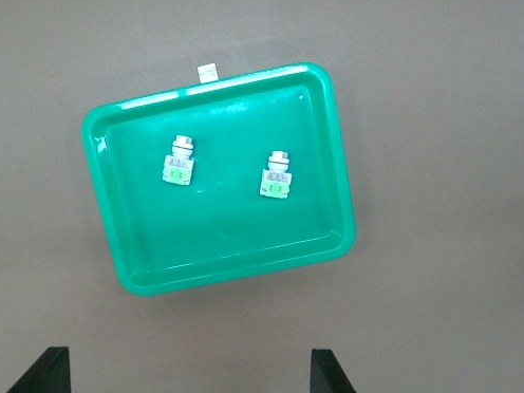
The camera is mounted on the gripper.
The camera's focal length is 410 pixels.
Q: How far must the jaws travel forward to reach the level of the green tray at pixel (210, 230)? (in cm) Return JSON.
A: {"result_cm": 41.8}
